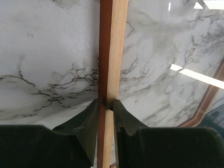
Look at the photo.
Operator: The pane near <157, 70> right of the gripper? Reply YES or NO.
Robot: YES
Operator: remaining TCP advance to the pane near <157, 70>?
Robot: Approx. 2.4 in
